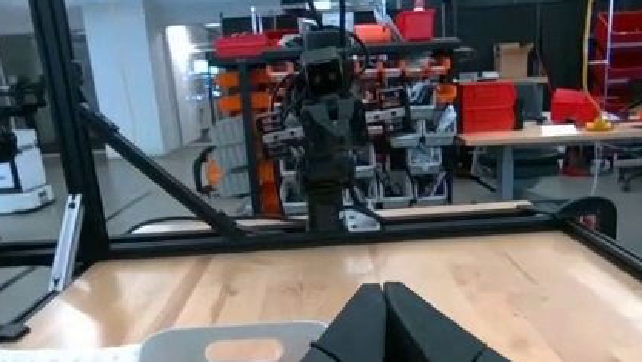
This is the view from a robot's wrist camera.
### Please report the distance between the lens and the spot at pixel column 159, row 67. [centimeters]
498 cm

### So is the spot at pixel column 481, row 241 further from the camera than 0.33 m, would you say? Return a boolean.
true

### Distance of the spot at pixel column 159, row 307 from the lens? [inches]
23 in

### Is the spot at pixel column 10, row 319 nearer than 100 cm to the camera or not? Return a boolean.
true

